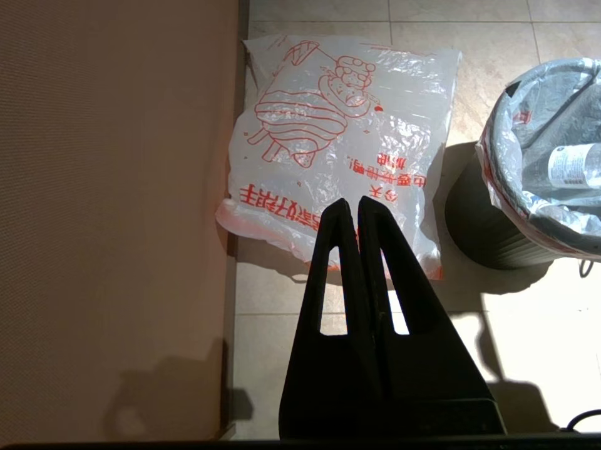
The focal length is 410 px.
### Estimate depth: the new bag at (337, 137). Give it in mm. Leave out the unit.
684

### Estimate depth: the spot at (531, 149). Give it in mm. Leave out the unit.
592

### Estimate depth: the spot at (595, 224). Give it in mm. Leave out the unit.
454

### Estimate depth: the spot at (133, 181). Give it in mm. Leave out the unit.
344

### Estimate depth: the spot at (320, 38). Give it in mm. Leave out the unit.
776

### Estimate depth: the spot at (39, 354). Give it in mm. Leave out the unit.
236

